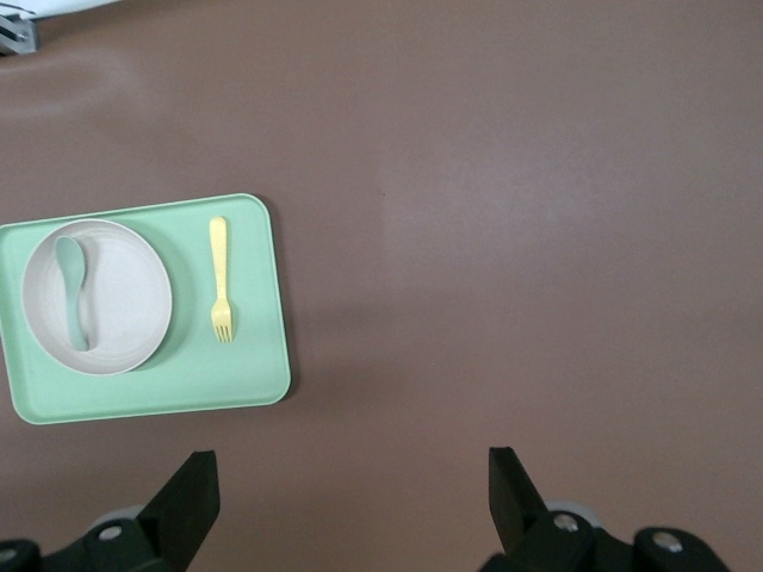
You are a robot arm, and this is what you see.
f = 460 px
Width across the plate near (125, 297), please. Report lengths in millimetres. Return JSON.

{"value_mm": 188}

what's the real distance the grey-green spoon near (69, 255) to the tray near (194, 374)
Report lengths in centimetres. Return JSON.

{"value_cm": 22}

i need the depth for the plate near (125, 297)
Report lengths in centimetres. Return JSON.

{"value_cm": 59}

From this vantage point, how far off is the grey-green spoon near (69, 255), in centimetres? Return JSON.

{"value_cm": 58}

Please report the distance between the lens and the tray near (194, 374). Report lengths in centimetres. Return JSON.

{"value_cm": 59}

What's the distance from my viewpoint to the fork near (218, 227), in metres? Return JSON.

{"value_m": 0.57}

